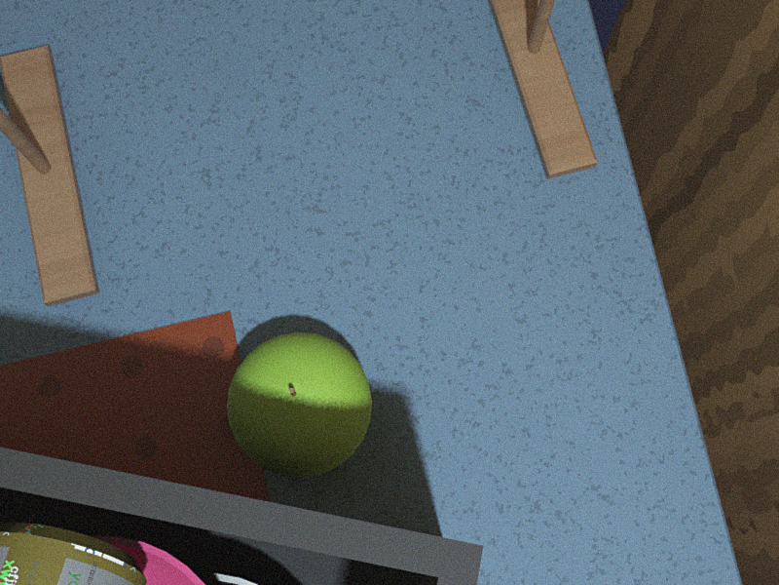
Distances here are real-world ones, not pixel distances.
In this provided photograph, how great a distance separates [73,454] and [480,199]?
0.274 metres

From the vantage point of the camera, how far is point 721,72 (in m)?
0.665

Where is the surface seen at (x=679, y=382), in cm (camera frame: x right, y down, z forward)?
(16.4, 5.1, 55.1)

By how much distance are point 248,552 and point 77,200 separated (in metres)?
0.225

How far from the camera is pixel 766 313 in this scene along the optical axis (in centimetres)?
65.9

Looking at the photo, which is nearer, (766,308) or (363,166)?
(363,166)

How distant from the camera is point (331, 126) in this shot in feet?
1.939

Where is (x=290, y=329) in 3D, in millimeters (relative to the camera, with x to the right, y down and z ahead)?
(-57, 21, 559)

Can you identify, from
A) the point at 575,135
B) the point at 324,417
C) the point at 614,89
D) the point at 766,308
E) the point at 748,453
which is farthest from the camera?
the point at 614,89

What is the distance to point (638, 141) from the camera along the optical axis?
86.1 centimetres

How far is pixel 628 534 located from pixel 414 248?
0.654ft

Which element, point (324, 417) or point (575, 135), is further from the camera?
point (575, 135)

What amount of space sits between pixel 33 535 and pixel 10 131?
237mm

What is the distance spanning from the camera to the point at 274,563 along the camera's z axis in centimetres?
52.1

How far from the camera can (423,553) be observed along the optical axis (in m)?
0.312

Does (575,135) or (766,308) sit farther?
(766,308)

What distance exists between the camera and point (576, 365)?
21.78 inches

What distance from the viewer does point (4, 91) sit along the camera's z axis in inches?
23.50

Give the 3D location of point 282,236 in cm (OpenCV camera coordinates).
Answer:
(-6.3, -3.3, 57.3)

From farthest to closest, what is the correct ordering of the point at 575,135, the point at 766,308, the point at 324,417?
the point at 766,308 → the point at 575,135 → the point at 324,417

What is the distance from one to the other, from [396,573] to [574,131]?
0.273 meters

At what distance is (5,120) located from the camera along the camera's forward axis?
1.654 ft

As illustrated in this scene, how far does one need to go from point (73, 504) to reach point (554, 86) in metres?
0.365
